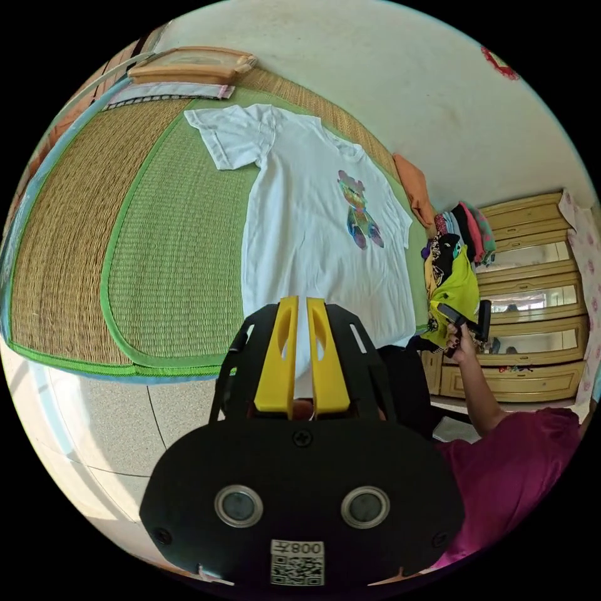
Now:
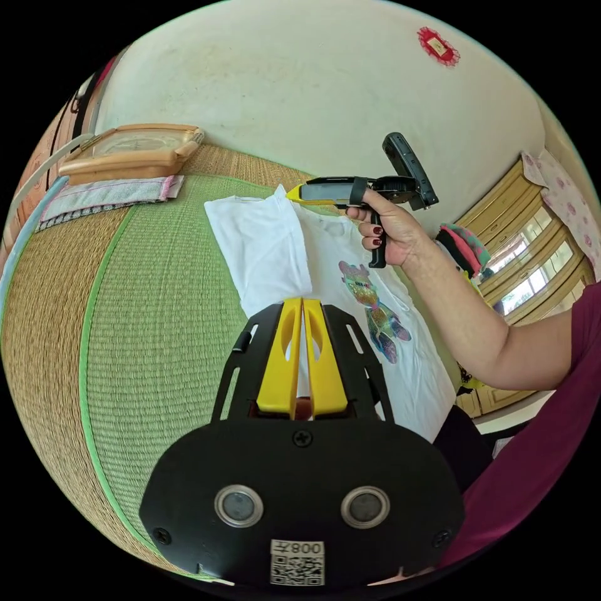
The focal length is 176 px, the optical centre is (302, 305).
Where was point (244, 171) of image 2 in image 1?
[284, 92]
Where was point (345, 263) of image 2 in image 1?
[344, 172]
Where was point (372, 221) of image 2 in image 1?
moved
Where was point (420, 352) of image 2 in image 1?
[391, 265]
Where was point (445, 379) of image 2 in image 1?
[409, 307]
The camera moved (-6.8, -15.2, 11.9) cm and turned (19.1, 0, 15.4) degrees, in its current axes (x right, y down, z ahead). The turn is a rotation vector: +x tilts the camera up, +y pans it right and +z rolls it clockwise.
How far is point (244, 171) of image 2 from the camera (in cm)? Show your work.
Match in image 1: (284, 92)
Lens distortion: too large to triangulate
Depth by eye ~ 43.1 cm
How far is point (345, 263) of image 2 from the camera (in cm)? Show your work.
Match in image 1: (344, 172)
Lens distortion: too large to triangulate
Depth by eye ~ 43.3 cm
